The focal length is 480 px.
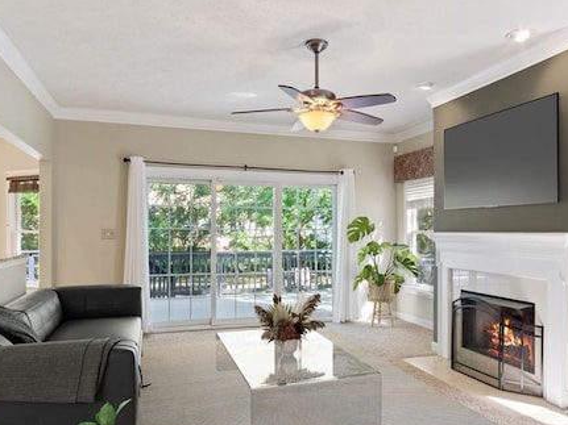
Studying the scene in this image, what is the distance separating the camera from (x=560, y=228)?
3.32 meters

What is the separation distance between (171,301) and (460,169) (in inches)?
152

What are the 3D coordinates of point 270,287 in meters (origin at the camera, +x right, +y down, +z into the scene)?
(-0.17, 1.02, 6.48)

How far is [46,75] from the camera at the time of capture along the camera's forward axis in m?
4.50

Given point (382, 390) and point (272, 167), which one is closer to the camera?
point (382, 390)

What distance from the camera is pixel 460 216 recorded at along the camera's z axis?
4441 millimetres

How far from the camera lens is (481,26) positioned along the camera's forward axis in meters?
3.20

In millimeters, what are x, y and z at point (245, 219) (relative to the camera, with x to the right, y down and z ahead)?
(-497, 89, 6409)

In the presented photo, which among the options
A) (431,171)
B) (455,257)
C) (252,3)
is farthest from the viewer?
(431,171)

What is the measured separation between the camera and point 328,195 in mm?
6760

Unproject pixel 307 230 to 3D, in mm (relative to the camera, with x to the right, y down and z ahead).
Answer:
(341, 259, 6657)

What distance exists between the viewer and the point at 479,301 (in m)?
4.09

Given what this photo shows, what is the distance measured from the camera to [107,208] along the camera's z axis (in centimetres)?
588

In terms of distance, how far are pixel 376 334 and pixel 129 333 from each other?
3.02m

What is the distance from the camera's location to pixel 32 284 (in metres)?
6.80

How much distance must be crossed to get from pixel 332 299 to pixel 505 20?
4418mm

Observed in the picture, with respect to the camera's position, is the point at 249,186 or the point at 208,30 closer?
the point at 208,30

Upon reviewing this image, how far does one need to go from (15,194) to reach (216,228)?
285 centimetres

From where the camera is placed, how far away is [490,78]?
13.2 ft

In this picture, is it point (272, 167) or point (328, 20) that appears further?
point (272, 167)

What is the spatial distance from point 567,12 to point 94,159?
5.03 meters

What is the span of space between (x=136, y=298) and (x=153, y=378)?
861 mm

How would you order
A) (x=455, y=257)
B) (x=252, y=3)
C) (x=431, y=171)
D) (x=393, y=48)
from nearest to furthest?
(x=252, y=3), (x=393, y=48), (x=455, y=257), (x=431, y=171)
